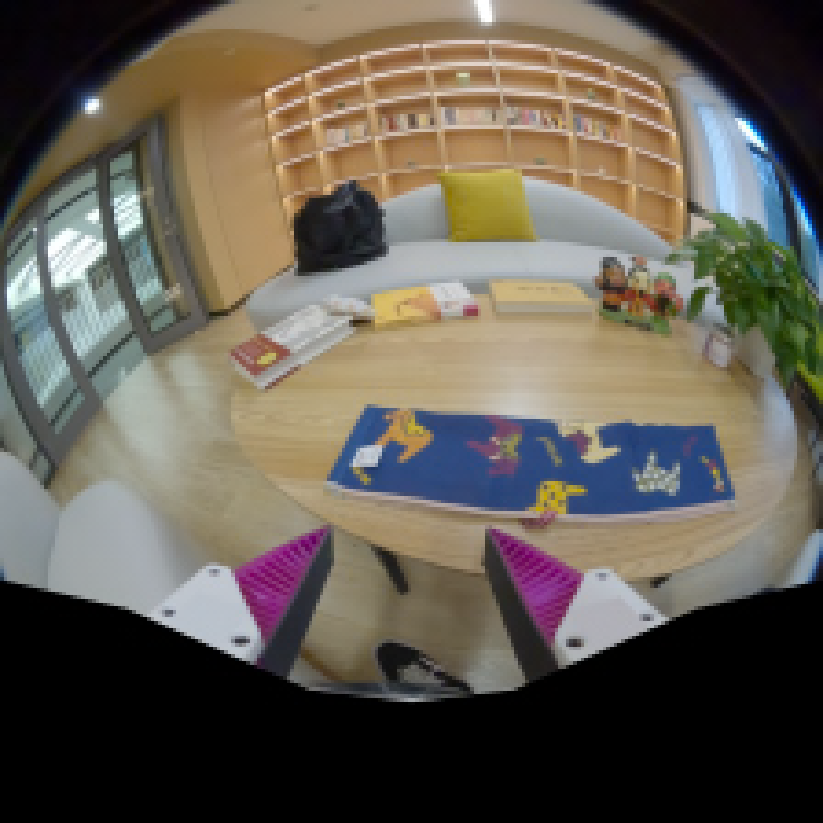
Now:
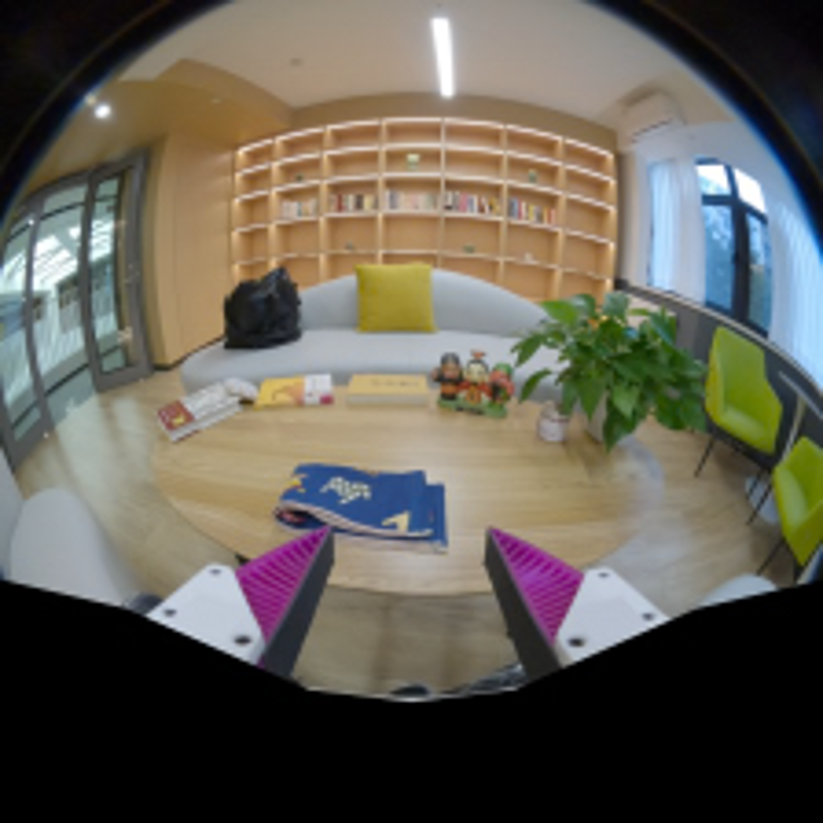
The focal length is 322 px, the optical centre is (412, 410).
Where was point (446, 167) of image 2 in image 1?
[501, 83]
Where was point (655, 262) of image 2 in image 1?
[720, 191]
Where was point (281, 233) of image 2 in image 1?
[331, 159]
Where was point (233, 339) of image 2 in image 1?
[306, 263]
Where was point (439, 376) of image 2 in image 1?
[604, 283]
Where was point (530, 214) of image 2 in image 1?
[596, 131]
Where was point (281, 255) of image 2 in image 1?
[334, 181]
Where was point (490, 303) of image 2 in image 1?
[588, 212]
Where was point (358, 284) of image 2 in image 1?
[443, 193]
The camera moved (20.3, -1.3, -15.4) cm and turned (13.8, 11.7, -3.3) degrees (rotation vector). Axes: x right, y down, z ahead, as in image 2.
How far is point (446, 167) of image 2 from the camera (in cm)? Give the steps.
Match in image 1: (501, 83)
Lens distortion: too large to triangulate
Depth ~ 237.5 cm
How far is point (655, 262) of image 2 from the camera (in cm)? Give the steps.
Match in image 1: (720, 191)
Lens distortion: too large to triangulate
Depth ~ 222.4 cm
